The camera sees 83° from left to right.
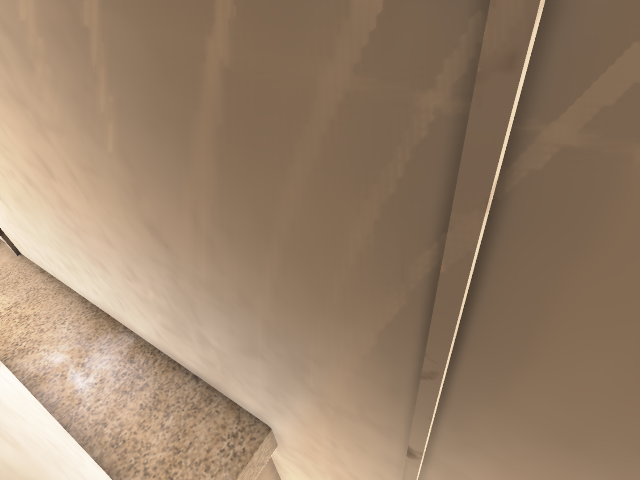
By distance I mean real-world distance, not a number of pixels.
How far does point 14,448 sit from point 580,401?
26.3 cm

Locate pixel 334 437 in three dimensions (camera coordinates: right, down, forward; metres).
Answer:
(0.013, 0.182, 0.333)

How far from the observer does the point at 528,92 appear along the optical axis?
9.3 centimetres

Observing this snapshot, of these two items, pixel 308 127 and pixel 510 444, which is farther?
pixel 510 444

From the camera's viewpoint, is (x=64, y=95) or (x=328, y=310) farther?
(x=64, y=95)

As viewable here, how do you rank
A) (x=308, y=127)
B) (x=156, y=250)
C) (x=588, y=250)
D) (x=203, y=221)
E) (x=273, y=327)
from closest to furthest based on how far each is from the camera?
(x=588, y=250) → (x=308, y=127) → (x=203, y=221) → (x=273, y=327) → (x=156, y=250)

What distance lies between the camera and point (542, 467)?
0.602ft

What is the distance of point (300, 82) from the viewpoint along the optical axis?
13.0 centimetres

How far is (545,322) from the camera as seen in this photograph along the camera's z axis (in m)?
0.131

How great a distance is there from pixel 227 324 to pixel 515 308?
243 mm

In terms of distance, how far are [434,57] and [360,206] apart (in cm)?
6.3

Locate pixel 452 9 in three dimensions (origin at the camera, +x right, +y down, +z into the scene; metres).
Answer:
(0.034, -0.059, 0.092)

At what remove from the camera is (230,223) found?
214 mm

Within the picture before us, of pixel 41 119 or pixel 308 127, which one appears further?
pixel 41 119

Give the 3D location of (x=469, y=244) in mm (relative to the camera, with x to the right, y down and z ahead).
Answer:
(50, 2, 120)

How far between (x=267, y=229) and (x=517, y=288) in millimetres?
122

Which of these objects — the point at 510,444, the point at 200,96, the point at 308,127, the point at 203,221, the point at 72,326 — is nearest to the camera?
the point at 308,127

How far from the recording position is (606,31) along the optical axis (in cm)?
7.9

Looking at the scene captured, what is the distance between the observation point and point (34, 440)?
0.786 feet

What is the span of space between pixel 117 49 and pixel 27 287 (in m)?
0.691

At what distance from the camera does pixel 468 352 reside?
0.164 meters

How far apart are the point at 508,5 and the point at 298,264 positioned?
0.481ft

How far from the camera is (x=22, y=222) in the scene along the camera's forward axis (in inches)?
21.93
